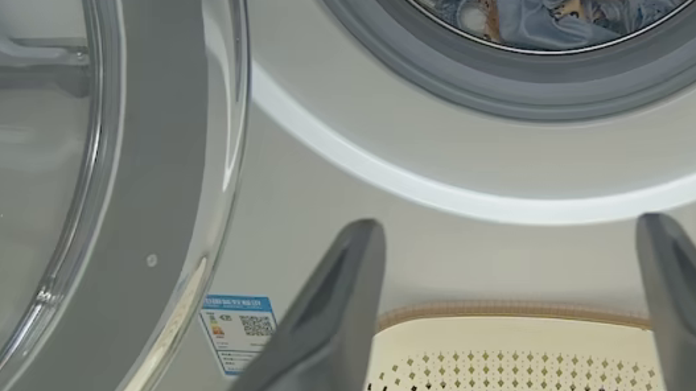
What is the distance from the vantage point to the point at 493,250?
1.472 ft

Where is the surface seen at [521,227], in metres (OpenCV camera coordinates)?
(0.117, 0.024, 0.430)

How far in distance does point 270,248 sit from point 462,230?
0.143 meters

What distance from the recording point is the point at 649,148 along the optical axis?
1.261 ft

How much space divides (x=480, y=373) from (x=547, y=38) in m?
0.262

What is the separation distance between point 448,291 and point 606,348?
125 millimetres

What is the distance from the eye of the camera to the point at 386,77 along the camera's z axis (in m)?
0.399

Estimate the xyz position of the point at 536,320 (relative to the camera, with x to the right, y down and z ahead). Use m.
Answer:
(0.138, 0.094, 0.469)

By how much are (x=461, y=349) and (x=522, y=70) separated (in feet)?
0.738

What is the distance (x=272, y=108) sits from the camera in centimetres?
41.7

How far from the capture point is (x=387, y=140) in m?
0.429

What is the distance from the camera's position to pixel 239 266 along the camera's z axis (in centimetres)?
51.6

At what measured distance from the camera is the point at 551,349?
479 millimetres

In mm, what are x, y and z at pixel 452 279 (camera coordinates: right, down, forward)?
(77, 62, 475)

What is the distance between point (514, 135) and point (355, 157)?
0.105 m

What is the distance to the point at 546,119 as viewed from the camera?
390 mm

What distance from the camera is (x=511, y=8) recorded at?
0.449 m

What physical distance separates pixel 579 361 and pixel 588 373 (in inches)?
0.61
